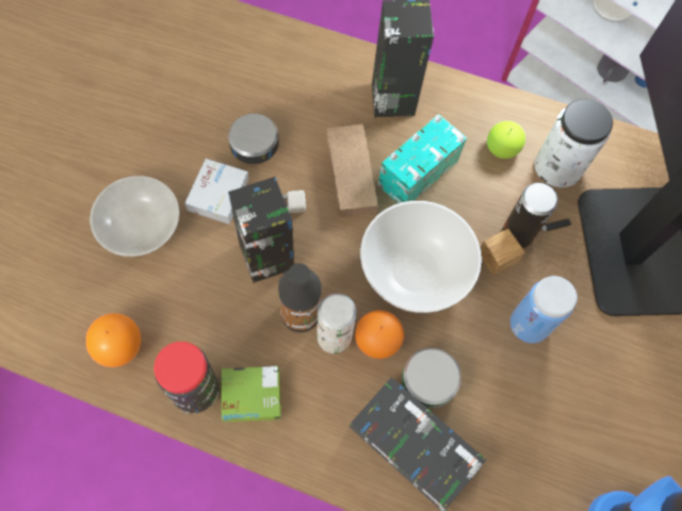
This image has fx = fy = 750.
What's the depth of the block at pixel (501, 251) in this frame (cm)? 118.5 centimeters or so.
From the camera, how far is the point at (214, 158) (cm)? The depth is 128.1 centimeters.
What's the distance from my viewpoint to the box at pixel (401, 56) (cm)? About 116.9 centimeters from the camera.
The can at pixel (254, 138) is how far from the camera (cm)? I'd estimate 125.8 centimeters.
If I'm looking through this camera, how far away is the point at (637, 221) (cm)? The depth is 117.7 centimeters.
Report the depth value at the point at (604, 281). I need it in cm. The depth is 121.3 centimeters.
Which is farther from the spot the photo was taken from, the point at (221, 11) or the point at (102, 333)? The point at (221, 11) is farther.
